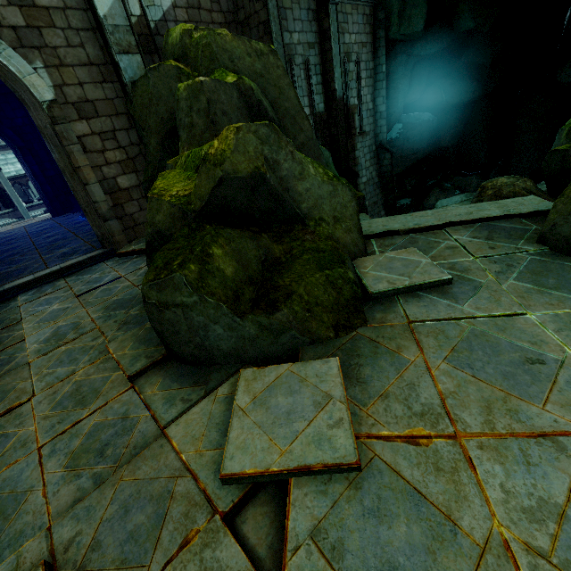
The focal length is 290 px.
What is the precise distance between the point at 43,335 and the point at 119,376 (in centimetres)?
233

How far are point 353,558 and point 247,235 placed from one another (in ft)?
10.4

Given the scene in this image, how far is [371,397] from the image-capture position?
2.43 meters

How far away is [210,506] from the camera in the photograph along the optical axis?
2045 millimetres

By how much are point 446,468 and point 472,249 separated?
3403mm

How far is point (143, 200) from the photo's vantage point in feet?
26.2

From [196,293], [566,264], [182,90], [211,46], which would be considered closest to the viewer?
[196,293]

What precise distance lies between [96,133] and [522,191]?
951 cm

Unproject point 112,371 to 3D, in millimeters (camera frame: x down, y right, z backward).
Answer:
(1077, -2160, -3572)

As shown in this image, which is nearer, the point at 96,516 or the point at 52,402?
the point at 96,516

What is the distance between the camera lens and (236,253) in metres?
3.48

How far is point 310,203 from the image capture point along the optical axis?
14.0ft

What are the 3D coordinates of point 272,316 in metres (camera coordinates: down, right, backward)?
(0.33, -0.14, -3.10)

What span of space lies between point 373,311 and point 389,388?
115 cm

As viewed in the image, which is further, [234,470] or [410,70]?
[410,70]

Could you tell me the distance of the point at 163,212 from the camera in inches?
165

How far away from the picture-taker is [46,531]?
83.0 inches

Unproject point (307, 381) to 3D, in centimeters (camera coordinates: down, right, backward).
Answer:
(88, 20, -262)

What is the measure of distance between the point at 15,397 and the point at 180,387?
7.15 ft

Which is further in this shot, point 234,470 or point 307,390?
point 307,390

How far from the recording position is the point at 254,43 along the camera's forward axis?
6629 millimetres

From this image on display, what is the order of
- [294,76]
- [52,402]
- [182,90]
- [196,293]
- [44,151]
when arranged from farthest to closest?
[44,151]
[294,76]
[182,90]
[52,402]
[196,293]

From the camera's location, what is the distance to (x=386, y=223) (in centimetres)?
557
